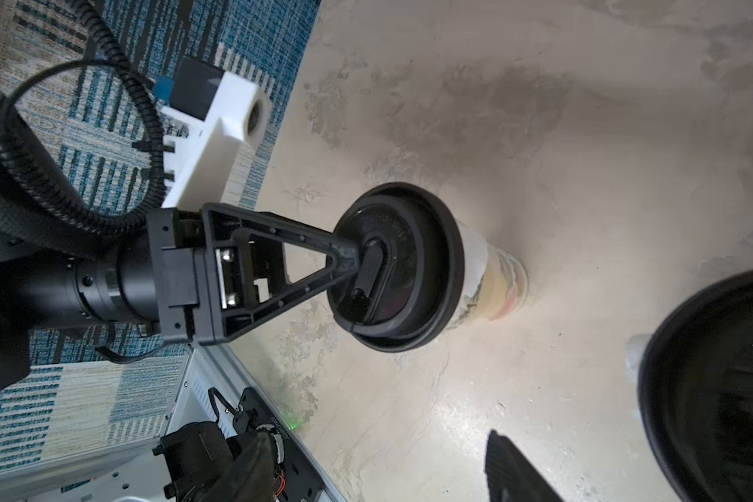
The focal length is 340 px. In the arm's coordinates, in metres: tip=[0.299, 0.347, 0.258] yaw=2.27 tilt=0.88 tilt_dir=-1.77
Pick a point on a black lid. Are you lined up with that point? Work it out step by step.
Black lid: pixel (393, 303)
Where the gripper would land, going straight down: (554, 381)
Error right in the picture ≈ -0.043 m
Error up in the picture ≈ 0.049 m
Picture right, in the arm's axes = (cos(yaw), sin(yaw)) = (cos(2.27), sin(2.27)) = (-0.644, 0.765)
Picture up, in the arm's axes = (-sin(yaw), cos(yaw)) = (-0.765, -0.644)
Move = error right · picture right + error up · picture up = -0.043 · (-0.644, 0.765) + 0.049 · (-0.765, -0.644) = (-0.010, -0.064) m
Goal = tip + move = (0.299, 0.347) + (-0.010, -0.064) = (0.289, 0.283) m
Length of the move = √((-0.010)² + (-0.064)²) = 0.065 m
Lined up (within 0.02 m)? 0.065 ≥ 0.02, so no
